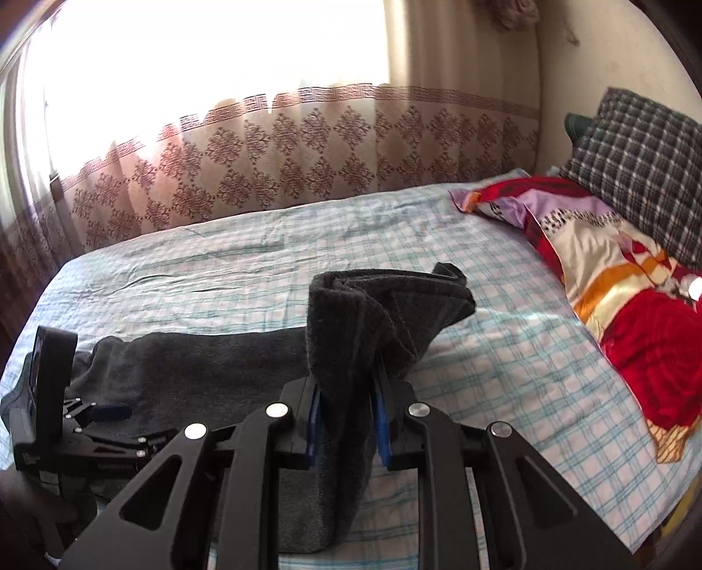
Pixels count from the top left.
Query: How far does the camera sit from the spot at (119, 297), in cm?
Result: Estimated at 43.3 cm.
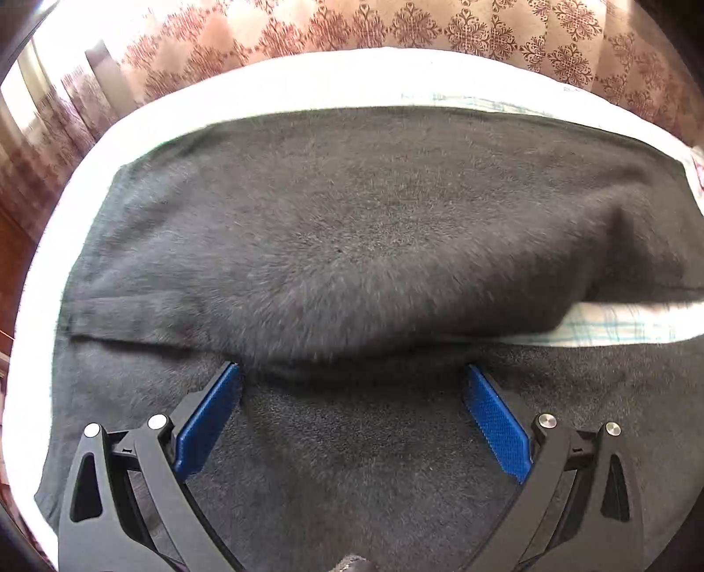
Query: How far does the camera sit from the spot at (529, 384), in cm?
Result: Estimated at 9.6 cm.
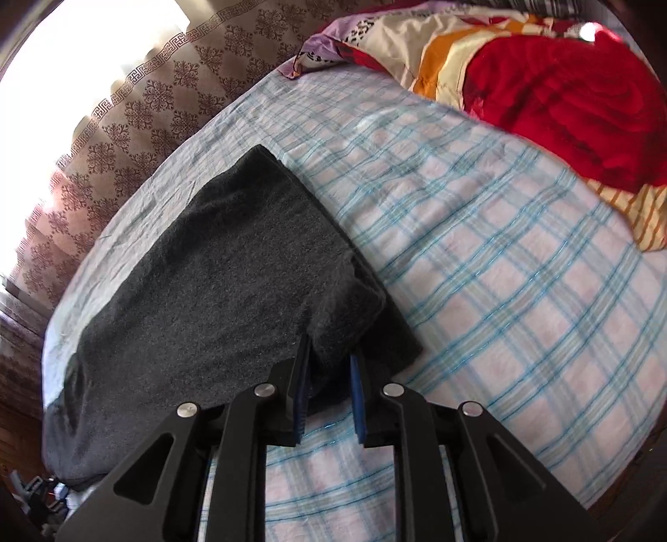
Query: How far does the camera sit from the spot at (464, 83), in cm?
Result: Estimated at 15.8 cm.
